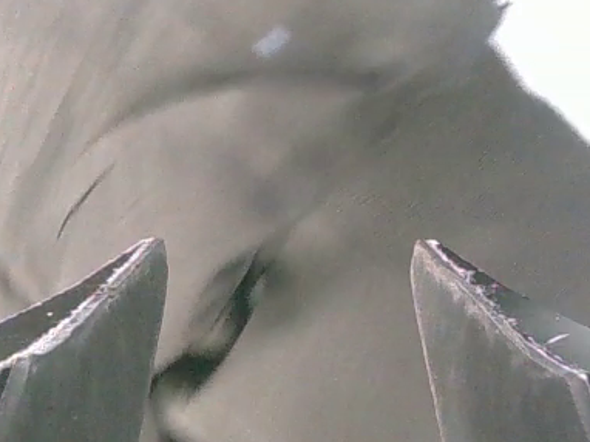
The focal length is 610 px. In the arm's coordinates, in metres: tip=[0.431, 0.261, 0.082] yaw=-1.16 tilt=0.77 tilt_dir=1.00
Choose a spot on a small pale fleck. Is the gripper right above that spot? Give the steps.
Small pale fleck: pixel (274, 39)
Going straight down, the gripper lands at: (389, 176)
Gap right in the picture ≈ -0.042 m
Gap up in the picture ≈ 0.044 m
Picture right, in the arm's axes = (cos(yaw), sin(yaw)) = (cos(-1.16), sin(-1.16)) = (0.399, -0.917)
Picture up, in the arm's axes = (-sin(yaw), cos(yaw)) = (0.917, 0.399)
Move = gap right * picture right + gap up * picture up = -0.042 * (0.399, -0.917) + 0.044 * (0.917, 0.399) = (0.024, 0.056) m
Goal = tip + move = (0.431, 0.261) + (0.024, 0.056) = (0.455, 0.317) m
Distance to move = sqrt(0.024^2 + 0.056^2) = 0.061 m
Lined up (within 0.02 m)? 0.061 >= 0.02, so no
